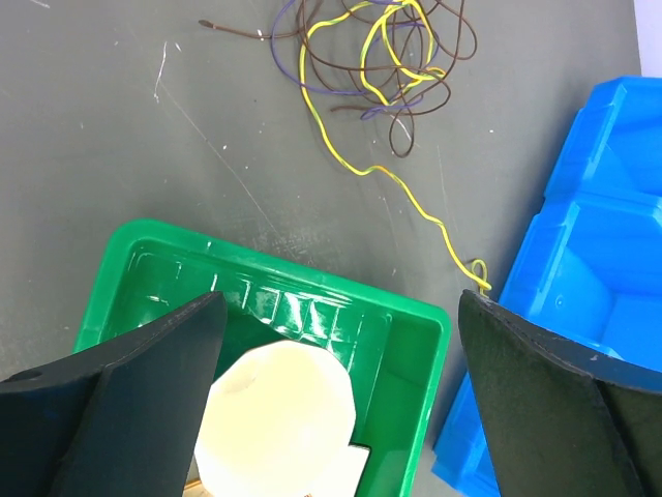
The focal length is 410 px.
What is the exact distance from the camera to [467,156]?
0.404 m

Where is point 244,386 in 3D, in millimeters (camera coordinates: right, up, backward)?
(-43, -64, -188)

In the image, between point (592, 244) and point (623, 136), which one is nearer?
point (592, 244)

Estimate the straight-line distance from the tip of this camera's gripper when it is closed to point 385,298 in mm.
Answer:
144

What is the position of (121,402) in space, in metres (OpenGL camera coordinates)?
(-0.044, -0.031, -0.081)

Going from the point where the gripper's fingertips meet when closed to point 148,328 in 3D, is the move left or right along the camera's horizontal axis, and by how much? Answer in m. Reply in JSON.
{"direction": "left", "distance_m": 0.050}

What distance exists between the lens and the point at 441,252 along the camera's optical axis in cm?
39.2

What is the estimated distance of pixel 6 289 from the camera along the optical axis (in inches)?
9.26

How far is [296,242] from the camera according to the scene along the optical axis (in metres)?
0.321

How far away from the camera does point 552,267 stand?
388 millimetres

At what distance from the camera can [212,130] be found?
287mm

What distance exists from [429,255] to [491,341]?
274 millimetres

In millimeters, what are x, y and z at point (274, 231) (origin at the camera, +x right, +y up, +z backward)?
(-48, 14, -312)

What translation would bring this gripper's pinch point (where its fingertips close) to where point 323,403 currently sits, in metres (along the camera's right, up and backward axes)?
(-0.008, -0.061, -0.061)

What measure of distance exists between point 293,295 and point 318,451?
13.0cm

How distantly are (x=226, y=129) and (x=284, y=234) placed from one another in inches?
3.47

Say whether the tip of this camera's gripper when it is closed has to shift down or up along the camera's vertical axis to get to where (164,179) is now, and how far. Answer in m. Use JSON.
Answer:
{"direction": "up", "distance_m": 0.066}

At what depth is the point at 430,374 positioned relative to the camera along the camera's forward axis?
0.312 meters

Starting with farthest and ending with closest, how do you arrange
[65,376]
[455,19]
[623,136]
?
[623,136], [455,19], [65,376]

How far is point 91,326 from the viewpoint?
0.667 ft

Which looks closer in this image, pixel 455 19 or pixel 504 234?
pixel 455 19

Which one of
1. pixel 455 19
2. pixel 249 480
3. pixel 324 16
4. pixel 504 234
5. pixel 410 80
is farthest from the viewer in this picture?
pixel 504 234

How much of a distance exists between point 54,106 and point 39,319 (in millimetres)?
130

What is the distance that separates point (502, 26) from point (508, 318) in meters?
0.421

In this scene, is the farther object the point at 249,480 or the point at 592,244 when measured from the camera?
the point at 592,244

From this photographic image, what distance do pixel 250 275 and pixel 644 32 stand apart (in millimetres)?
633

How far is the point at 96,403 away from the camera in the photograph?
0.240ft
